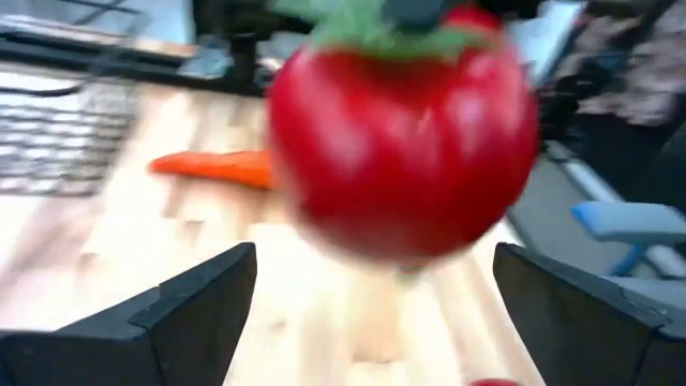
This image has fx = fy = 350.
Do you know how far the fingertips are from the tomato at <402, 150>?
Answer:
44 millimeters
